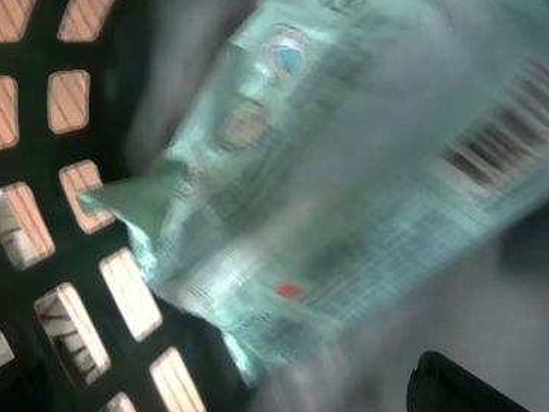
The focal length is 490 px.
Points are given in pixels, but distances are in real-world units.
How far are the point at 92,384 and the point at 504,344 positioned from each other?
10.7 centimetres

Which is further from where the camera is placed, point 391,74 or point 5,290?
point 5,290

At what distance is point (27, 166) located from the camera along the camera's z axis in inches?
4.69

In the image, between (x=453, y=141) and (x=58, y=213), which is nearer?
(x=453, y=141)

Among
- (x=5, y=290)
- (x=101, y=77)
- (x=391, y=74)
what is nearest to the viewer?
(x=391, y=74)

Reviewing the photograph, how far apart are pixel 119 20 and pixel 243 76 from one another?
0.045 meters

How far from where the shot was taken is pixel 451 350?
136mm

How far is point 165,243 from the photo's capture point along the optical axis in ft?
0.376

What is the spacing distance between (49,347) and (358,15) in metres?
0.103

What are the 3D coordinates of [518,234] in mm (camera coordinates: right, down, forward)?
(56, 7, 120)

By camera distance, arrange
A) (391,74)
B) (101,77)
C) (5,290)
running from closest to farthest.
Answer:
1. (391,74)
2. (5,290)
3. (101,77)

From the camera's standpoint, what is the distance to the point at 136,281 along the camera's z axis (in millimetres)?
142

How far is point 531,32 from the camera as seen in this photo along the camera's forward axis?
0.086 meters

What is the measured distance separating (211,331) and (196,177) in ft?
0.204

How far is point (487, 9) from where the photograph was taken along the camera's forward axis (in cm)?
8.5

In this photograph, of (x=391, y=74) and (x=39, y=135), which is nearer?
(x=391, y=74)

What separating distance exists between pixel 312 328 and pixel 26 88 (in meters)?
0.093

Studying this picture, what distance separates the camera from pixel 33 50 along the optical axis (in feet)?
0.364

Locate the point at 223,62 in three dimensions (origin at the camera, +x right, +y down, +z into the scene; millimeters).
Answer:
(-12, -33, 111)

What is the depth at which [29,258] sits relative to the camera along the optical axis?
0.385ft

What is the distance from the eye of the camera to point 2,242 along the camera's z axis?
112 mm

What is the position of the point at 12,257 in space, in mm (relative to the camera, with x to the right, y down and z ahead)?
(-64, 13, 113)

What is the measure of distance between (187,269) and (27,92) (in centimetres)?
5.9
